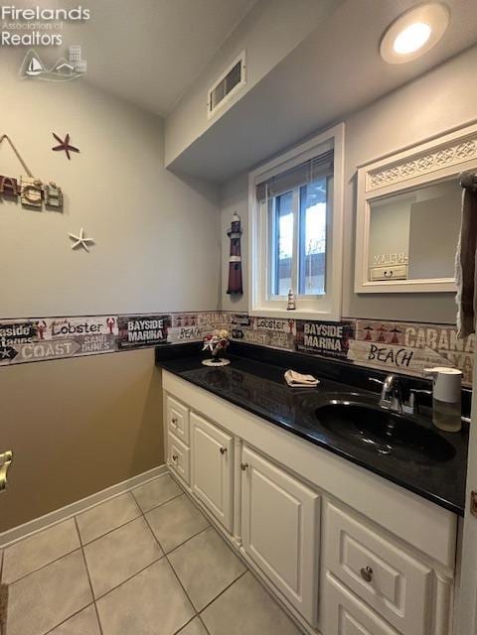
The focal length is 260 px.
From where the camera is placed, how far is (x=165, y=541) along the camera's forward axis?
1372mm

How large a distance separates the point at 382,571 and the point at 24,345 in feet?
5.82

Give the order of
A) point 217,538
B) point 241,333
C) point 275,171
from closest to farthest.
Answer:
point 217,538
point 275,171
point 241,333

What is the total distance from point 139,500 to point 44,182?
1.99 metres

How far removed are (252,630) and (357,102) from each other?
232cm

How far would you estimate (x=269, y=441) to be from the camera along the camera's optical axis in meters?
1.05

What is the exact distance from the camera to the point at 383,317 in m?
1.24

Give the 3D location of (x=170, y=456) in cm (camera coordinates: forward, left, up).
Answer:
(184, 49, -100)

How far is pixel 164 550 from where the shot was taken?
1323 millimetres

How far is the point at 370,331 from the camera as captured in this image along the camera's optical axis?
1.29 meters

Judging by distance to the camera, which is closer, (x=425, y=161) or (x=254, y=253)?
(x=425, y=161)

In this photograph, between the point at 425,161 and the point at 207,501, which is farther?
the point at 207,501

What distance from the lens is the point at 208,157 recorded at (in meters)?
1.71

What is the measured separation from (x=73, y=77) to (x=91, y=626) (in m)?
2.64

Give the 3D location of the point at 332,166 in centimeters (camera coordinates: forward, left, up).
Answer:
(142, -52, 84)

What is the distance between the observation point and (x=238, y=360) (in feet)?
6.35

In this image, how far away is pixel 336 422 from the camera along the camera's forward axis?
3.78 feet

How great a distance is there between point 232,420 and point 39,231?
56.2 inches

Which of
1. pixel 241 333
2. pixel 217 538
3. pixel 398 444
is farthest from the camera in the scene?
pixel 241 333

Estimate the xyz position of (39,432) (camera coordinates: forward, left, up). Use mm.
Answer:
(1426, 1110, -640)

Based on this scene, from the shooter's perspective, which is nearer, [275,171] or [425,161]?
[425,161]

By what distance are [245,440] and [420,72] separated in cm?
173

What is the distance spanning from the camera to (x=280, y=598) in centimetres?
106
